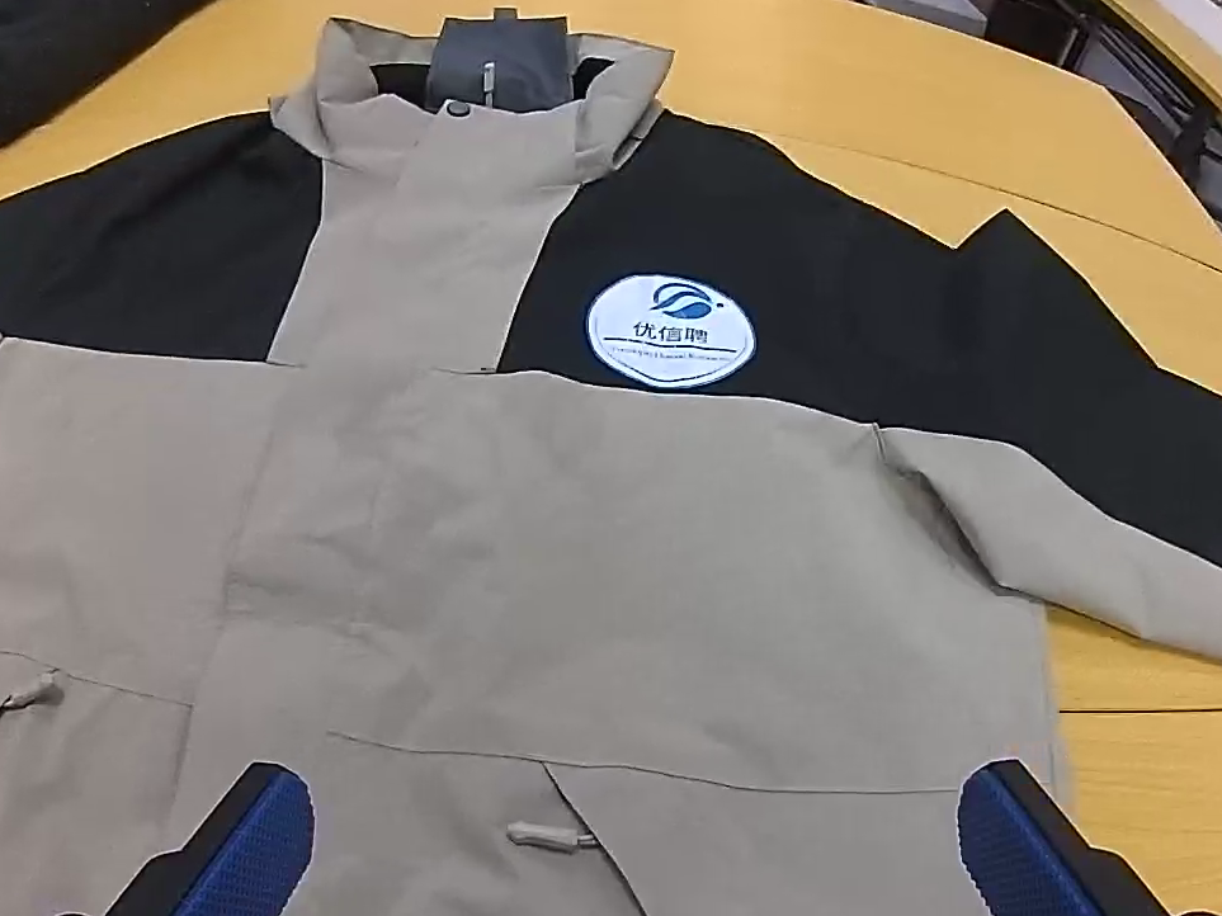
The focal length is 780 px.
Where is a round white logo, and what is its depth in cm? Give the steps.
Position in the image: (671, 331)
Edges: (586, 333), (754, 333)
Size in pixels = 754 - 586 = 168 px
Real size ~ 7.6 cm
Distance from the camera = focal length * real size / size in pixels = 780 * 7.6 / 168 = 35.3 cm
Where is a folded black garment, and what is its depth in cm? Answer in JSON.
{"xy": [66, 33], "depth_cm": 42.1}
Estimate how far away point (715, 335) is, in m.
0.34
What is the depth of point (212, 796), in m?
0.22
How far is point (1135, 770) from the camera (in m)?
0.27
